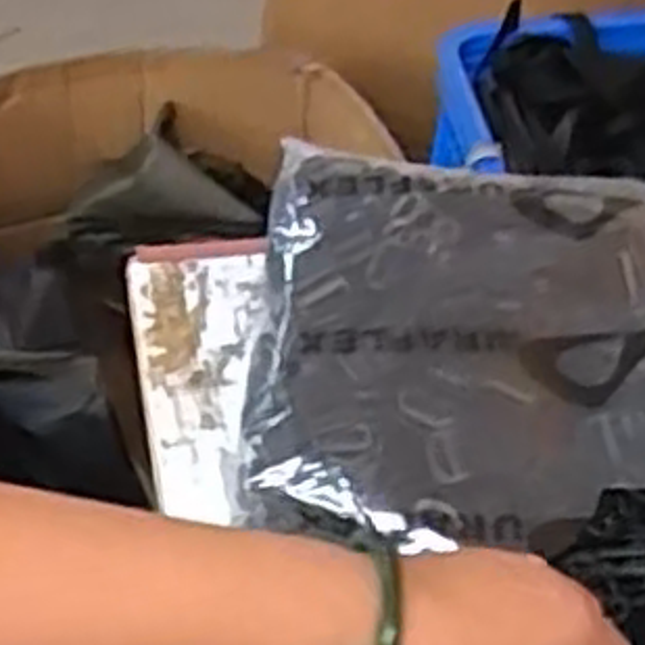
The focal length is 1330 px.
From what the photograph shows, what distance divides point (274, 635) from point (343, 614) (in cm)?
2.4

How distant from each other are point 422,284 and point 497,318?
0.128 feet

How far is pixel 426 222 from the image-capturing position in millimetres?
655

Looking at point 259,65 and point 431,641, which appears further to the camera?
point 259,65

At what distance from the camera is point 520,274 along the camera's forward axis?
24.99 inches

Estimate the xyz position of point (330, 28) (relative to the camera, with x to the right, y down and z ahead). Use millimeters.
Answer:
(9, -273, 1280)

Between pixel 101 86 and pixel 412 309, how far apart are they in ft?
2.222

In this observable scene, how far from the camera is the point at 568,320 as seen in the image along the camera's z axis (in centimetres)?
62.7

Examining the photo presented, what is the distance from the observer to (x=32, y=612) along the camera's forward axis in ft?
1.260

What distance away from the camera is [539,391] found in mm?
597

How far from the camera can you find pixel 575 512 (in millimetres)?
562

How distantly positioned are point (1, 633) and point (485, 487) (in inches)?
9.90

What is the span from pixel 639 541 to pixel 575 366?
8.6 centimetres

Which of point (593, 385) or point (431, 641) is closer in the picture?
point (431, 641)

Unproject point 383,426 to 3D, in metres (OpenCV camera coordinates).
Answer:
(0.027, 0.047, 0.592)

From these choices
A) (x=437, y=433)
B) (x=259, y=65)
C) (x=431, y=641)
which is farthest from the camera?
(x=259, y=65)

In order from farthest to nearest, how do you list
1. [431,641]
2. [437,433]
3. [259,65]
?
[259,65], [437,433], [431,641]

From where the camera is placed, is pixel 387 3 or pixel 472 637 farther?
pixel 387 3

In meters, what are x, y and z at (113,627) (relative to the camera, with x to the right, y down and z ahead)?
(-0.063, 0.092, 0.395)

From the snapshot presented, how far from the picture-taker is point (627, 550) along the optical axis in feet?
1.849

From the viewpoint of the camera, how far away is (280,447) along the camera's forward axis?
58.9cm

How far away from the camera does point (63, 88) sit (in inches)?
47.43

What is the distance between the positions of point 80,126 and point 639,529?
79.5 cm
